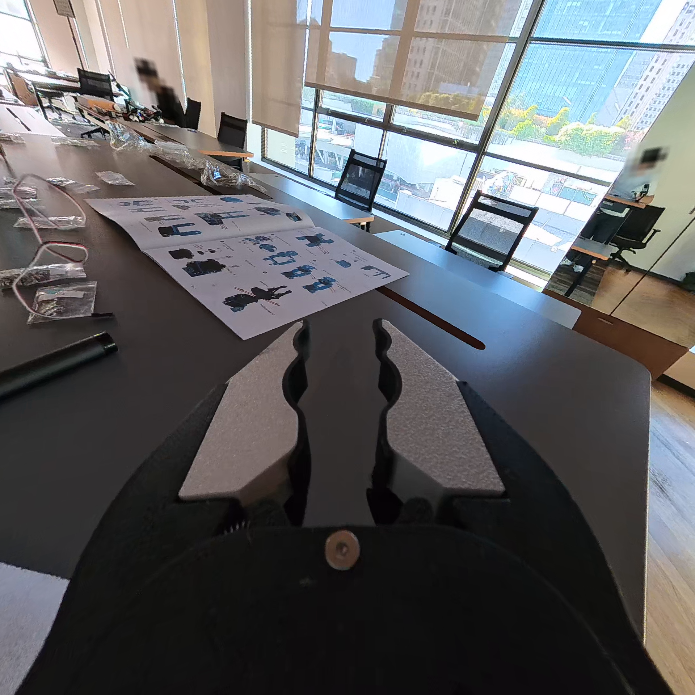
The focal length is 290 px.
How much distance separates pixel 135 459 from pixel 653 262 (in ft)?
9.335

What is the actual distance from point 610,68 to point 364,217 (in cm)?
215.7

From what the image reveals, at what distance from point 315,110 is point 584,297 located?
404.2cm

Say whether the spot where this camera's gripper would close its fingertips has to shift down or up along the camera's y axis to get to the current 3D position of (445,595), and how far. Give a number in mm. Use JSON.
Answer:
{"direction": "down", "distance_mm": 51}

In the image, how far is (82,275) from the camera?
284mm

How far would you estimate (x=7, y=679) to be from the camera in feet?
0.303

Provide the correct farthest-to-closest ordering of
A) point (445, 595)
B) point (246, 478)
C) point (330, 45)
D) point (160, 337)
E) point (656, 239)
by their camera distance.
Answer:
point (330, 45) > point (656, 239) > point (160, 337) > point (246, 478) > point (445, 595)

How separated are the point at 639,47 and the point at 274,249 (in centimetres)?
336.7

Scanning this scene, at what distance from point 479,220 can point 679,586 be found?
2.127 meters

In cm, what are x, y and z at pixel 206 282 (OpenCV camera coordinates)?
(-15.4, -7.2, 31.9)

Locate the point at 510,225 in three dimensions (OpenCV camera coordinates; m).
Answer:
(1.114, -0.837, 1.997)

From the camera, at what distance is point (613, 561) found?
167 millimetres

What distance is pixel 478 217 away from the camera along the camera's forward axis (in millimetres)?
2112

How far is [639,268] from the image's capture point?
1979 millimetres

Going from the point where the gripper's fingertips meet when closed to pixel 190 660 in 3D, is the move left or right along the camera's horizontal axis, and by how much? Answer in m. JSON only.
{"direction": "left", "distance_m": 0.019}

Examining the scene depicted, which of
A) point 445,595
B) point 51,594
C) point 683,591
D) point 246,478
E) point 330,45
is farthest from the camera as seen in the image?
point 330,45

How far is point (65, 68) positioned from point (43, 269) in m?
7.779

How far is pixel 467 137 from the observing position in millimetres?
2951

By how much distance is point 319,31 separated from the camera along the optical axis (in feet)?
11.477

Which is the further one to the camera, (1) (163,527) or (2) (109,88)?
(2) (109,88)

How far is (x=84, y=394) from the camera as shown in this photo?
187 millimetres

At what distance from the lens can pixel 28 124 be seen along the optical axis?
202.6 centimetres

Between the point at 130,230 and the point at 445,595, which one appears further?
the point at 130,230

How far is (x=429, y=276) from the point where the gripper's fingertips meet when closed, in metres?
0.345

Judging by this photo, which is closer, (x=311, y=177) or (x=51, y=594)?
(x=51, y=594)

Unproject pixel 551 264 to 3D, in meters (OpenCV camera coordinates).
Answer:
(2.007, -0.815, 2.874)

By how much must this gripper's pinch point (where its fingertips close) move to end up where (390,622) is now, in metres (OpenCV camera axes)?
(0.008, 0.053, -0.111)
